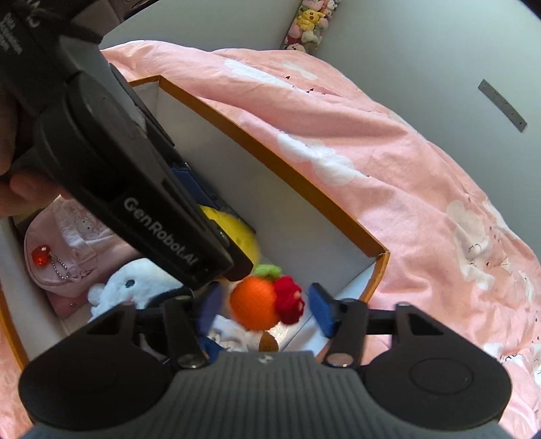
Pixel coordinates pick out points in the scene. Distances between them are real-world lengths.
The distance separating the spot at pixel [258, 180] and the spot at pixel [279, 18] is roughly 194 cm.
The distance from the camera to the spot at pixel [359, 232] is 18 cm.
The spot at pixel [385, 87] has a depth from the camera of 148 cm.
